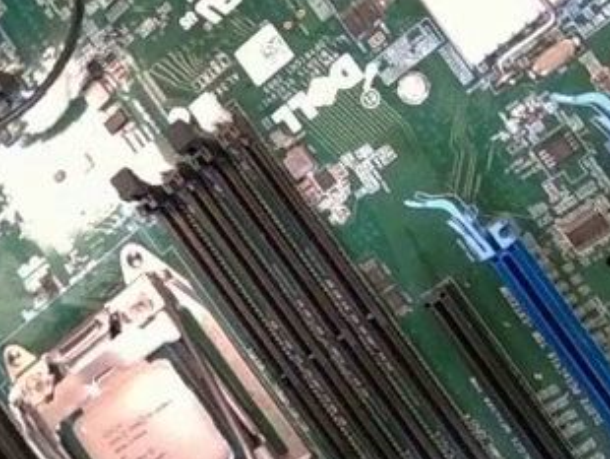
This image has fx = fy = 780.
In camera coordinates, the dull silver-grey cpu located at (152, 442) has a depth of 227mm.
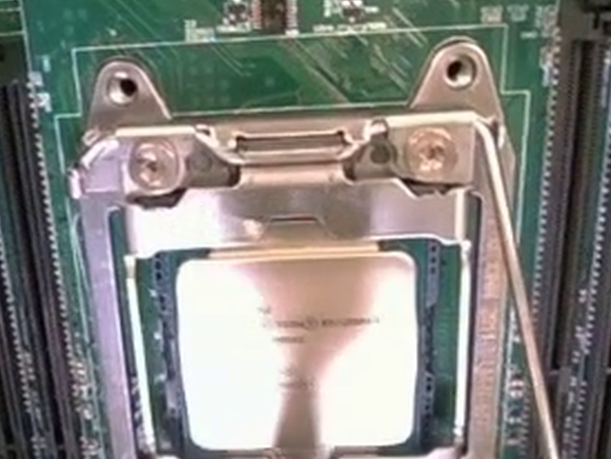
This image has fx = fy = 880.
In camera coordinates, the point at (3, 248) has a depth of 159mm.
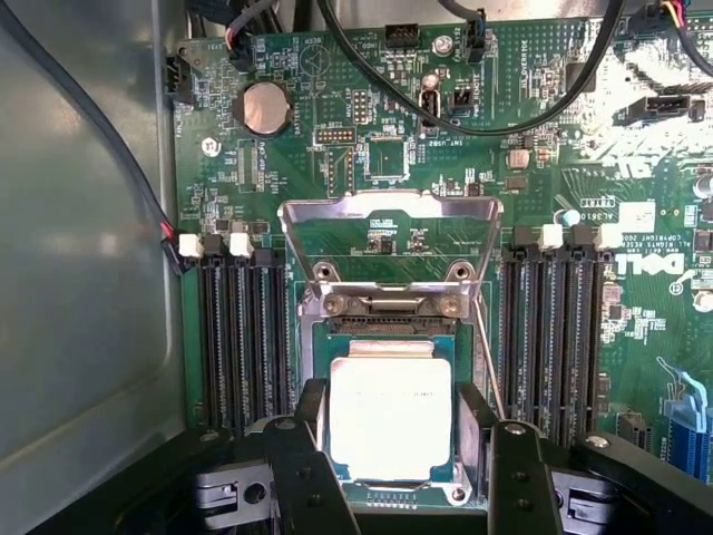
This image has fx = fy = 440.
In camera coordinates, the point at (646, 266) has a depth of 169mm.
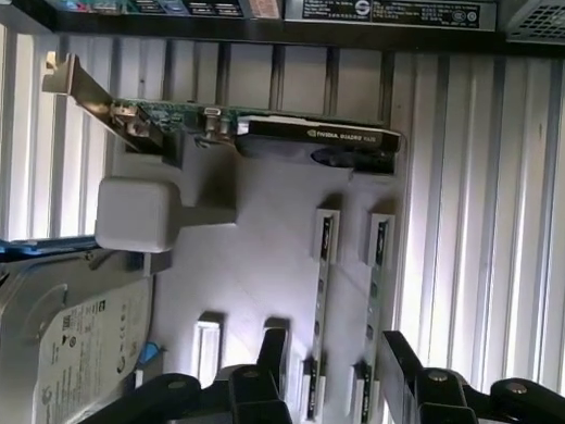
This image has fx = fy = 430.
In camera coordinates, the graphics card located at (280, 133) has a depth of 229mm.
